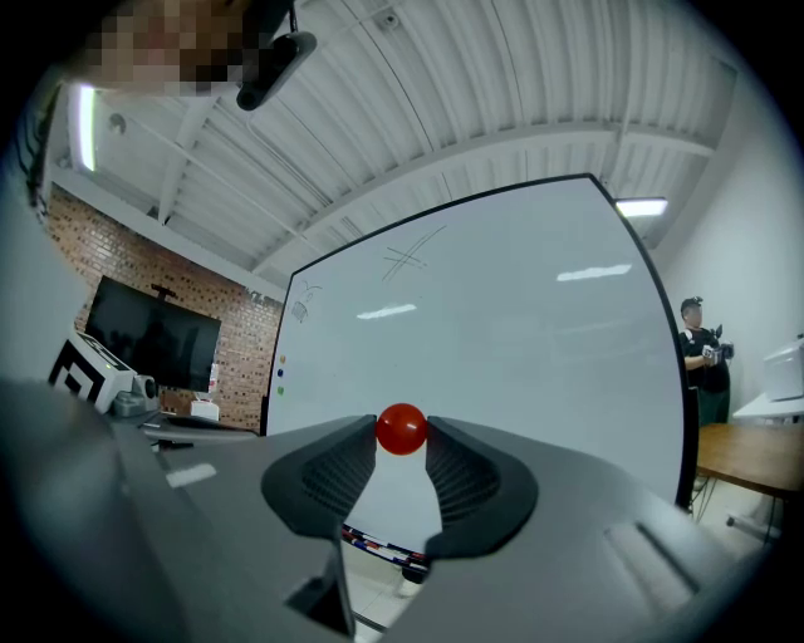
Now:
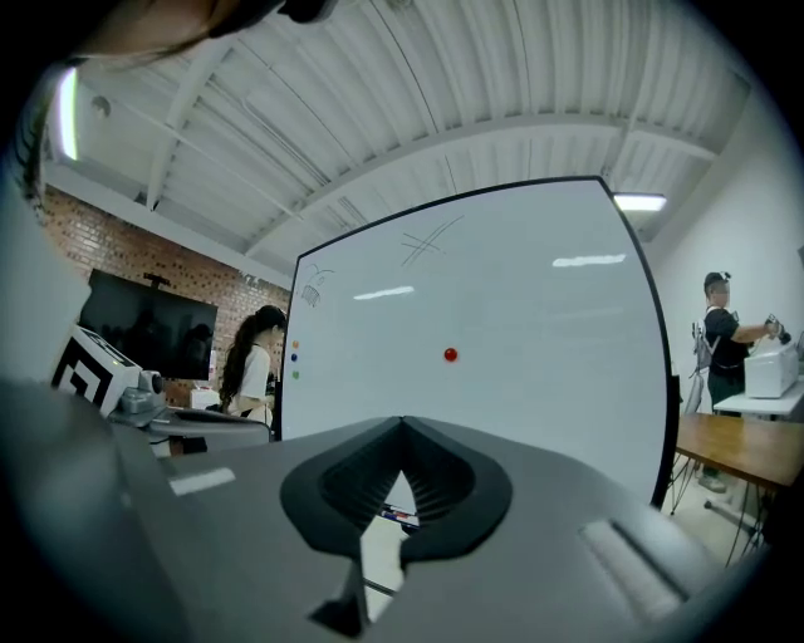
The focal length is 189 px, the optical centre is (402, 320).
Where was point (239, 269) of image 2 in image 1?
[245, 286]
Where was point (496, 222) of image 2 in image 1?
[480, 230]
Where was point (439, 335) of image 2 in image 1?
[415, 353]
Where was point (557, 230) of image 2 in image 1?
[546, 232]
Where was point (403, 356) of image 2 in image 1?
[379, 374]
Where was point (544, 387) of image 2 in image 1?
[535, 412]
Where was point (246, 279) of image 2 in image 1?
[252, 296]
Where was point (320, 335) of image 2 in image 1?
[304, 352]
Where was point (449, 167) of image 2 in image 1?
[446, 184]
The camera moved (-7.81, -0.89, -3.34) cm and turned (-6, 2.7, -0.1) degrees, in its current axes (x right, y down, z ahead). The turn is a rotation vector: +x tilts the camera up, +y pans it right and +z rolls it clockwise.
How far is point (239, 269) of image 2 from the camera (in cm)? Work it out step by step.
In image 1: (245, 286)
Lens distortion: too large to triangulate
Depth ≈ 199.6 cm
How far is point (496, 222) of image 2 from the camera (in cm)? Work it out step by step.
In image 1: (480, 230)
Lens distortion: too large to triangulate
Depth ≈ 45.1 cm
